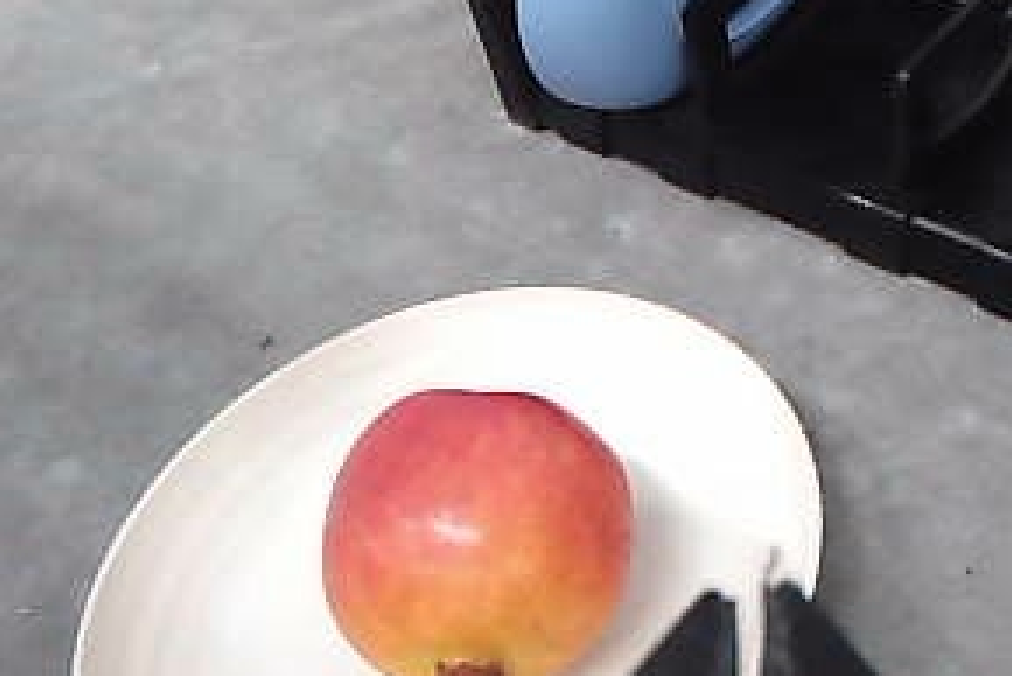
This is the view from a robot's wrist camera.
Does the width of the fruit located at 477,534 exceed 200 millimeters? No.
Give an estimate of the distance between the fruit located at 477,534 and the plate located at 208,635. Approximately 105 millimeters.
